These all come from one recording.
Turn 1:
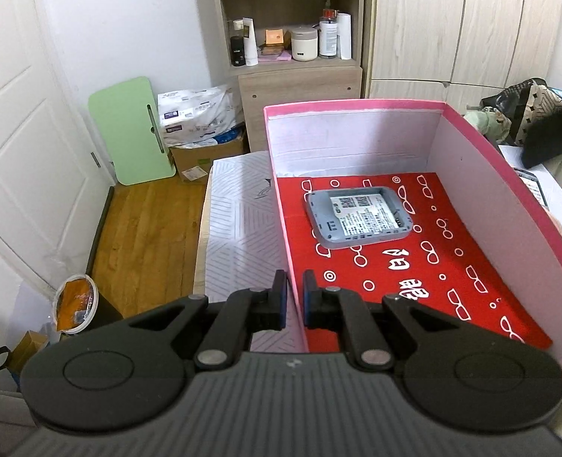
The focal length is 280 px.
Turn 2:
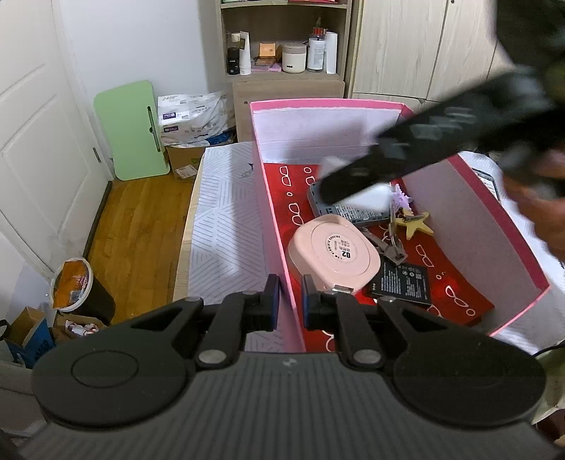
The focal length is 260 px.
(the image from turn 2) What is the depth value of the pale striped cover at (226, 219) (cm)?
It's about 29.9 centimeters away.
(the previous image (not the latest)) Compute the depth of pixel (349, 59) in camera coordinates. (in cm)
That's 92.5 centimeters.
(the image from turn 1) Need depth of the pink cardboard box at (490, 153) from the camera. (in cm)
20.2 centimeters or so.
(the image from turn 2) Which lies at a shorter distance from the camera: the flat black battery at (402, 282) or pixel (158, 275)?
That would be the flat black battery at (402, 282).
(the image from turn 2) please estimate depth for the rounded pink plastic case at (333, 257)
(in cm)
Around 21.4 centimeters.
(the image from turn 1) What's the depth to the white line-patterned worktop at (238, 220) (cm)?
Its depth is about 29.7 centimeters.
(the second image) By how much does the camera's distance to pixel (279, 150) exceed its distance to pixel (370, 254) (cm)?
Something like 9.8 centimeters.
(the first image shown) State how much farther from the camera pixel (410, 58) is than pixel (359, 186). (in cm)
Close to 55.5 centimeters.
